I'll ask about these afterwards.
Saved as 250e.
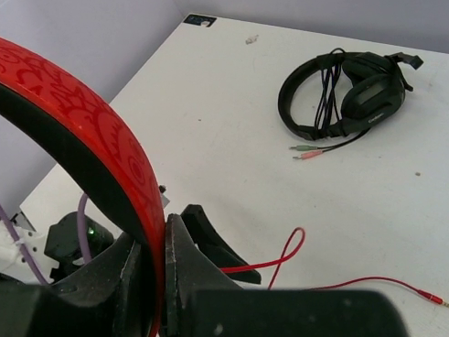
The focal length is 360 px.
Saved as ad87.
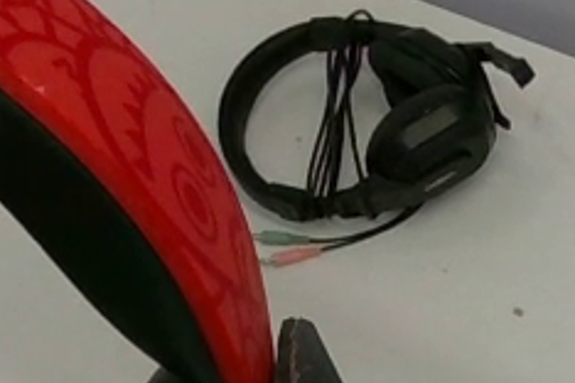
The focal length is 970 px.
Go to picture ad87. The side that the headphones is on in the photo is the right.
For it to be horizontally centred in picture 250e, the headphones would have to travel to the left.
